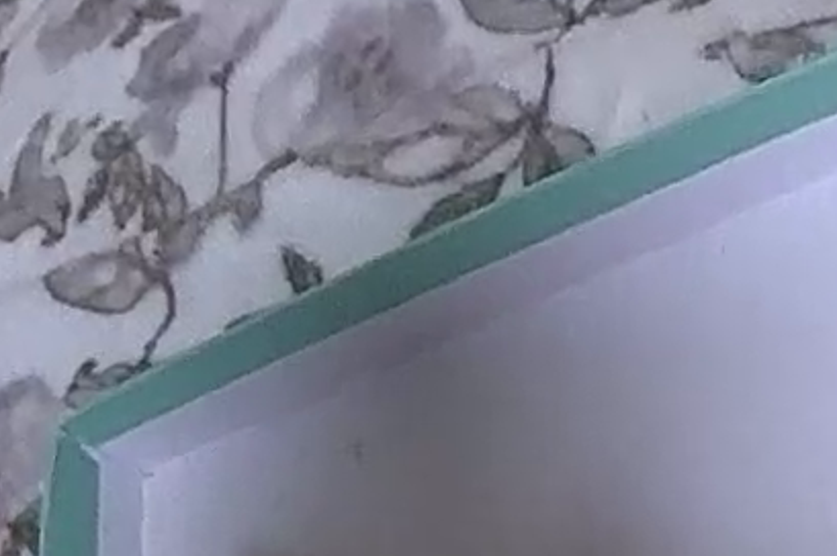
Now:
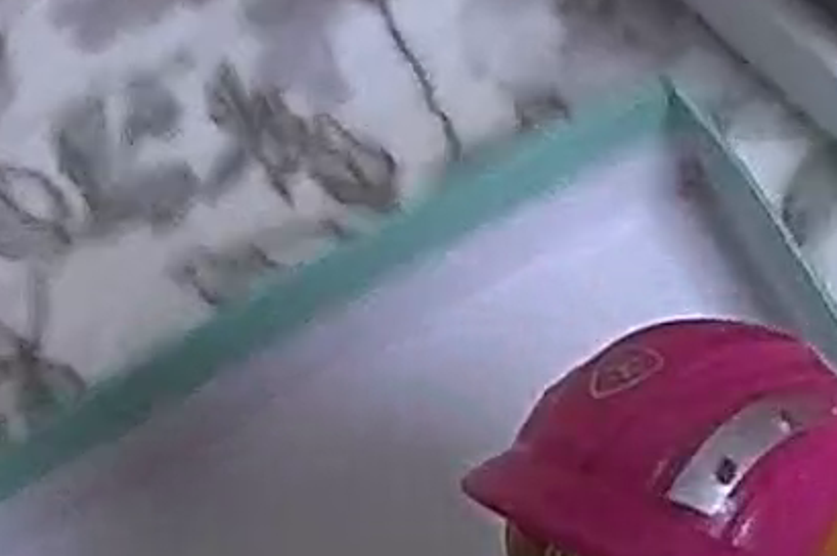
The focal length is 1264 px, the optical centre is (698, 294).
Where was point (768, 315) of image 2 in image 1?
out of view
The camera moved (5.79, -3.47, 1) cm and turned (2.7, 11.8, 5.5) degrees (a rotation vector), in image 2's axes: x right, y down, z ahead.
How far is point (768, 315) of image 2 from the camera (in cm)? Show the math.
Same point in image 1: out of view, so can't triangulate
Depth by eye ≈ 22.9 cm
